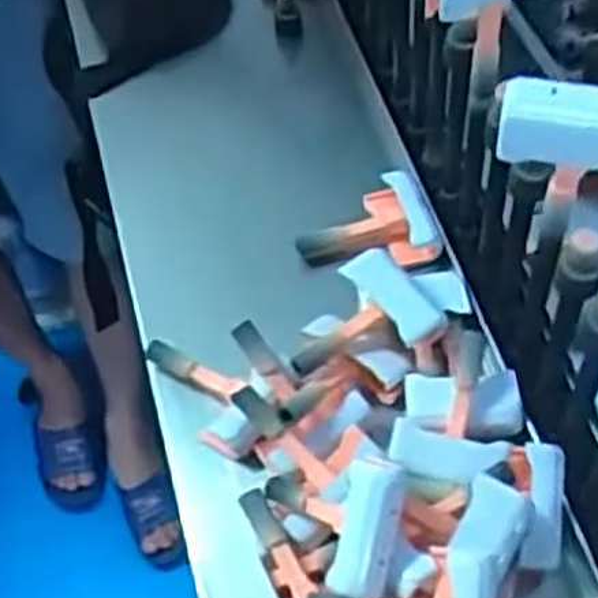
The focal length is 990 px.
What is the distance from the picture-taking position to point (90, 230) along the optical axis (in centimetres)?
104.2

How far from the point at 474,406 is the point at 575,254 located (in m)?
0.156

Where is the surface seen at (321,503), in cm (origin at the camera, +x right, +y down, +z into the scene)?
(1.4, 12.6, 60.9)

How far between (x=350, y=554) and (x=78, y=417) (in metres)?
1.137

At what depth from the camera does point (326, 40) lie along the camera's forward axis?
0.953m

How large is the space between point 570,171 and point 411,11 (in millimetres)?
288

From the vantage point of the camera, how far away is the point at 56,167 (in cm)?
117.4

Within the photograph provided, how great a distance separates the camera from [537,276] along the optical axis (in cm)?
65.2

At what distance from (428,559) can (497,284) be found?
234mm

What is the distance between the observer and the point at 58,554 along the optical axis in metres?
1.660

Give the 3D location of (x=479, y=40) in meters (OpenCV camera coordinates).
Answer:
(0.115, -0.165, 0.631)

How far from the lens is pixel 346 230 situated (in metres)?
0.773

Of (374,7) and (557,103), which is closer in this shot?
(557,103)

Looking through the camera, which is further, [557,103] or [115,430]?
[115,430]

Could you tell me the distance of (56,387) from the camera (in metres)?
1.661

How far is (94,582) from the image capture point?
1.624 meters

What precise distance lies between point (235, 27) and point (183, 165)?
0.480ft

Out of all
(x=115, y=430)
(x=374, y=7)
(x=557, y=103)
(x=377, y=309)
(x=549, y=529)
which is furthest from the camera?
(x=115, y=430)

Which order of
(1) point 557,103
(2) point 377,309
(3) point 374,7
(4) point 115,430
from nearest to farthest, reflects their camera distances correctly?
1. (1) point 557,103
2. (2) point 377,309
3. (3) point 374,7
4. (4) point 115,430

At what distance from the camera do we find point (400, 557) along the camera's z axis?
1.848ft

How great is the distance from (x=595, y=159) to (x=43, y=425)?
4.326 ft

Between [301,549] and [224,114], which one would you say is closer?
[301,549]

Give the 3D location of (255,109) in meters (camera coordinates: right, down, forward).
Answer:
(-0.041, -0.182, 0.961)
